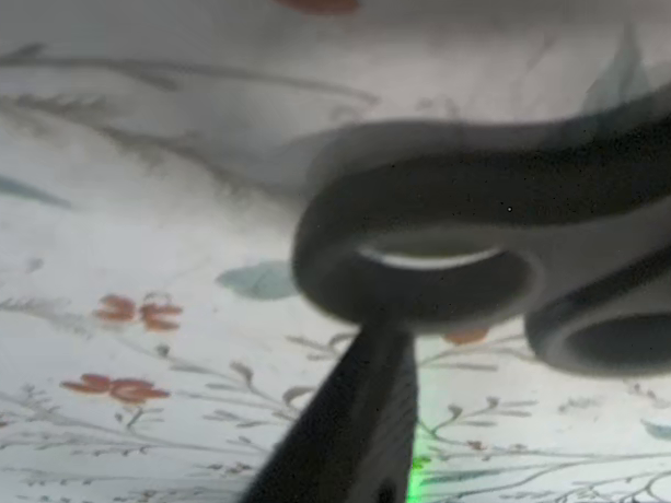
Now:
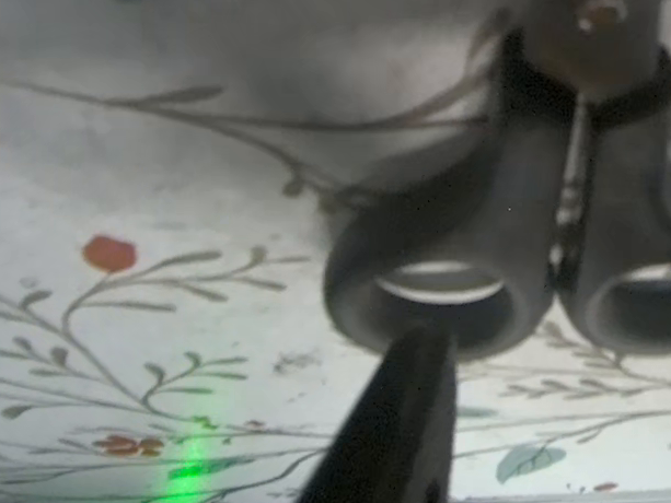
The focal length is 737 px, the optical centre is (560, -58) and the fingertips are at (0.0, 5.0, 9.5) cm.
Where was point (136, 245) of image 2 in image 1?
[492, 327]
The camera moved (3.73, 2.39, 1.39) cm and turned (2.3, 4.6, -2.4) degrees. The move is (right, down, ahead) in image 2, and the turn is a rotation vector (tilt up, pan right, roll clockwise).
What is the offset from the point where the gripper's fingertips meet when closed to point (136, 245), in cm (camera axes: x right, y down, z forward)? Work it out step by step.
Same point in image 1: (492, 327)
Lens distortion: small
Without the rotation = (492, 327) rotated by (-2.3, -4.6, 2.4) degrees = (412, 366)
Disparity in x = 412 - 136 = 276 px
Pixels from centre = 412 - 560 = -148 px
Depth = (focal length · move right - pixels from centre · move ahead) / disparity = (737 · 3.73 - (-148) · 1.39) / 276 = (2749.01 - (-205.72)) / 276 = 2954.73 / 276 = 10.7 cm
Right of the camera ≈ -6.2 cm
Down from the camera ≈ 4.1 cm
From the fingertips = (right, down, depth) - fingertips = (-6.2, 4.1, 10.7) - (0.0, 5.0, 9.5) = (-6.2, -0.9, 1.2) cm
Between the fingers? no
